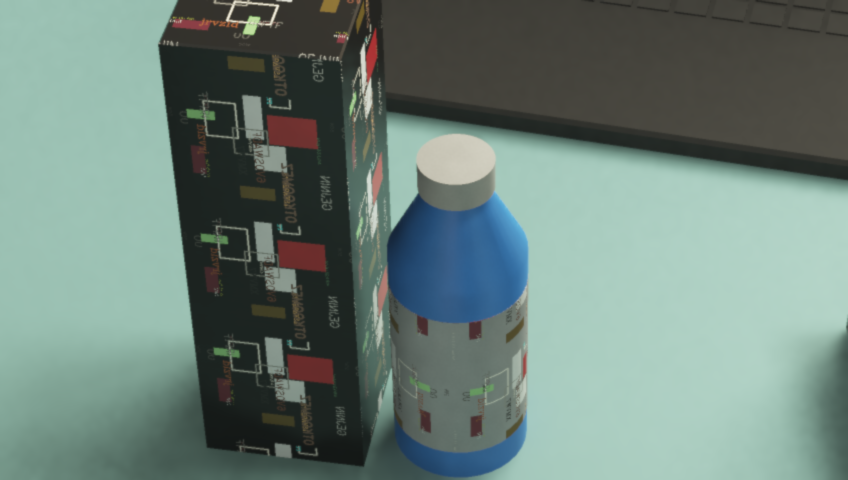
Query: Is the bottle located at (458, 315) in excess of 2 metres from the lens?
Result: no
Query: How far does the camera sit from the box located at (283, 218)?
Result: 0.891 metres
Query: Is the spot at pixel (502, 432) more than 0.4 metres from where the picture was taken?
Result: yes
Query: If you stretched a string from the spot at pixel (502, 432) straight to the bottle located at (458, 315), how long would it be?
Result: 0.073 metres
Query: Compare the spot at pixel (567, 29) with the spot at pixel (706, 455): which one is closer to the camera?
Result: the spot at pixel (706, 455)
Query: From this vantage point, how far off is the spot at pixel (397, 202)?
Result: 1.101 metres
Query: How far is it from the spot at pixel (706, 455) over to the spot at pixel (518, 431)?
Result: 0.079 metres
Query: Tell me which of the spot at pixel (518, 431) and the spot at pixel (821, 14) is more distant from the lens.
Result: the spot at pixel (821, 14)
